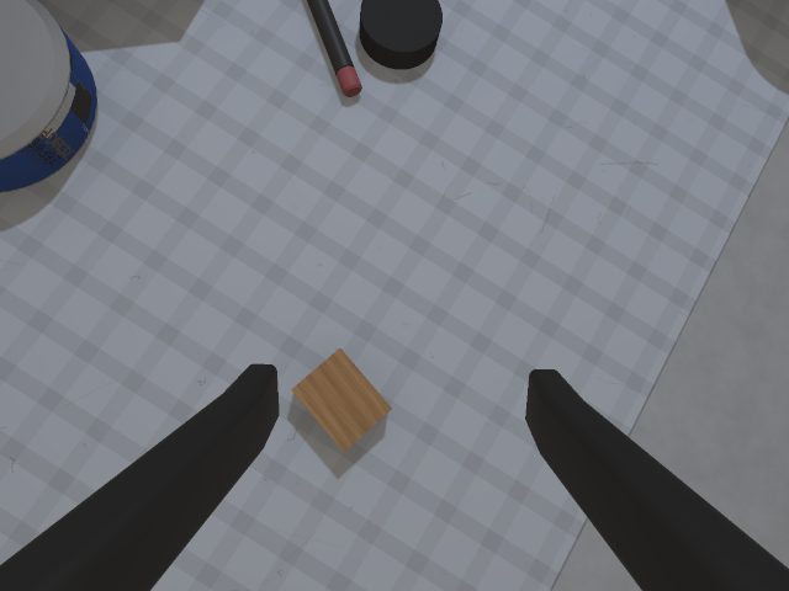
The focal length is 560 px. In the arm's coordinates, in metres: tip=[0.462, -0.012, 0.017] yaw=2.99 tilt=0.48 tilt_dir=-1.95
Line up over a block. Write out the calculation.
Block: pixel (342, 399)
Spot straight below the gripper: (376, 394)
Offset right in the picture ≈ -0.014 m
Offset up in the picture ≈ -0.002 m
Picture right, in the arm's axes = (cos(yaw), sin(yaw)) = (cos(2.99), sin(2.99)) = (-0.989, 0.151)
Picture up, in the arm's axes = (-sin(yaw), cos(yaw)) = (-0.151, -0.989)
Move = offset right × picture right + offset up × picture up = -0.014 × (-0.989, 0.151) + (-0.002) × (-0.151, -0.989) = (0.014, 0.000) m
New position = tip + move = (0.462, -0.012) + (0.014, 0.000) = (0.476, -0.012) m
Distance to move = √(0.014² + 0.000²) = 0.014 m
Lined up to begin with (within 0.02 m)? 0.014 < 0.02, so yes
